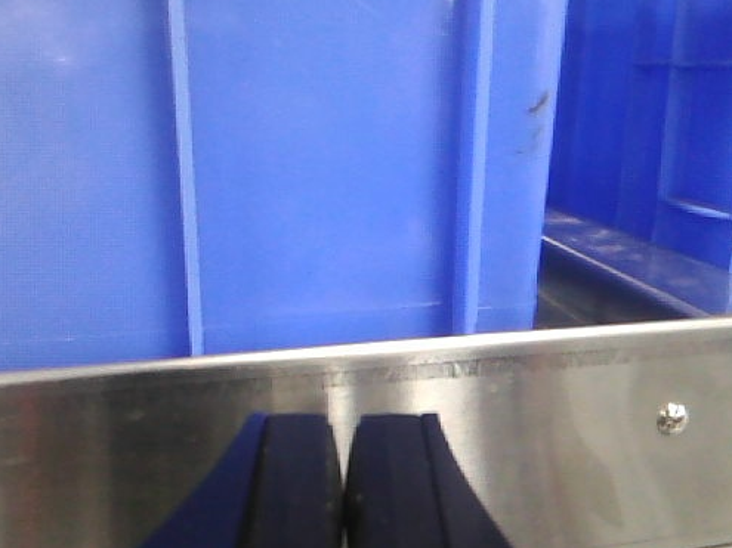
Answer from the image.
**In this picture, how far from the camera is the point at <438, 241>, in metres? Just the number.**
0.221

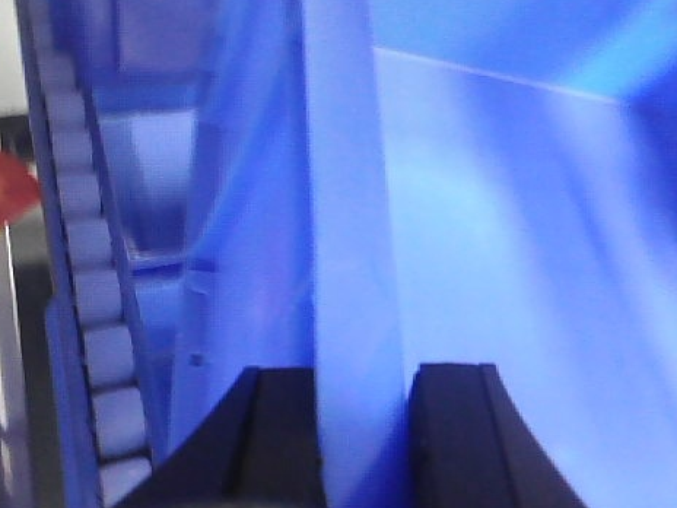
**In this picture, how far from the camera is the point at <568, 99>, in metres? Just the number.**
0.357

